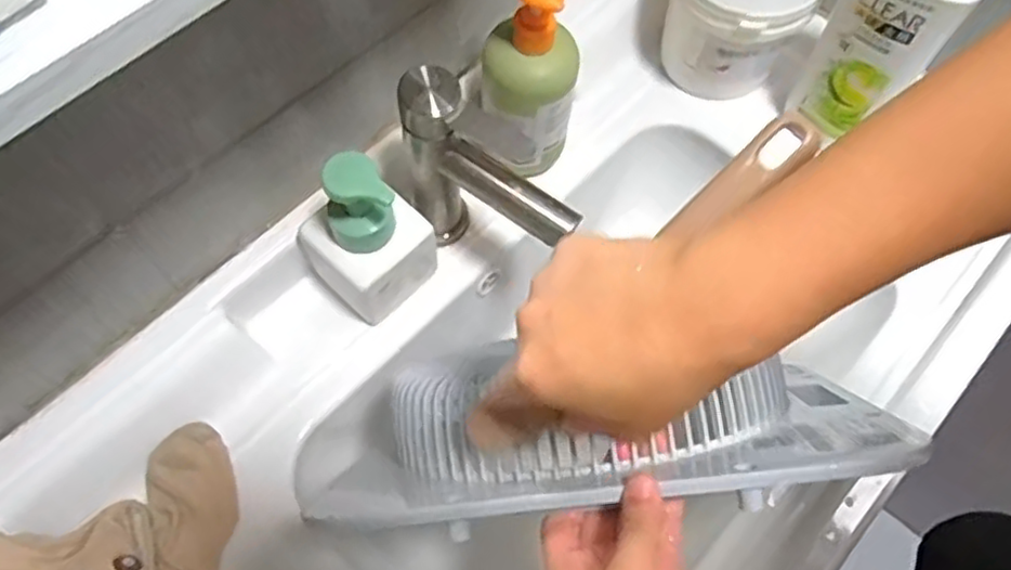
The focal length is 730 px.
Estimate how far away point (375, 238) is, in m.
0.496
